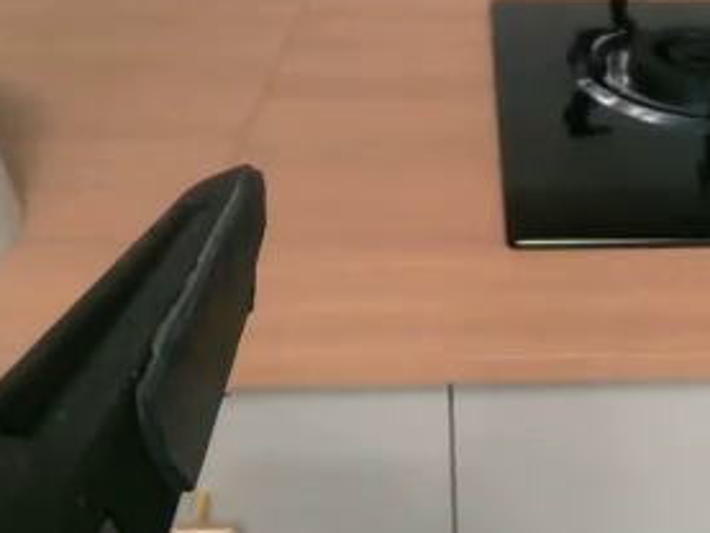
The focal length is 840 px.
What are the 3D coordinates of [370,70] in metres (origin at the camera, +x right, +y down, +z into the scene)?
(0.014, -0.167, 0.715)

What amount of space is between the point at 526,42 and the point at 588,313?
1.132ft

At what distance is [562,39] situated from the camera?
730mm

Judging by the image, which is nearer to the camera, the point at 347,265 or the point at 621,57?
the point at 347,265

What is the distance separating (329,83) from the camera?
700mm

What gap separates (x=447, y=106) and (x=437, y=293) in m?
0.219

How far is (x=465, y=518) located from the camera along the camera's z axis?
60.5 cm

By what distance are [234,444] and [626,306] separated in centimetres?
25.5

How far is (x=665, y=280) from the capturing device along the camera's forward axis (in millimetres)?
481

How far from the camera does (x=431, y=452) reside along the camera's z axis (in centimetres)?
55.0

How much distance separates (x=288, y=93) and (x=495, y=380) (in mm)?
330

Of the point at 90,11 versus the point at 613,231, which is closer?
the point at 613,231

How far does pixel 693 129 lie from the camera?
60.0cm

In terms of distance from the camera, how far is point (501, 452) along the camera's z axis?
549mm

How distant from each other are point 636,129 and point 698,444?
0.234 meters

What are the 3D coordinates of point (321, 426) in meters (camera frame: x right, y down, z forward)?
(-0.018, 0.098, 0.536)

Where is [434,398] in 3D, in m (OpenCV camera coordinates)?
(0.049, 0.080, 0.513)

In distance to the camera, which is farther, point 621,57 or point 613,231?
point 621,57

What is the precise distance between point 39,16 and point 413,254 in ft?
1.722

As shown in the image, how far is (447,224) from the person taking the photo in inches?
21.20

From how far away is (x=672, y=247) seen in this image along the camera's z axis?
501mm
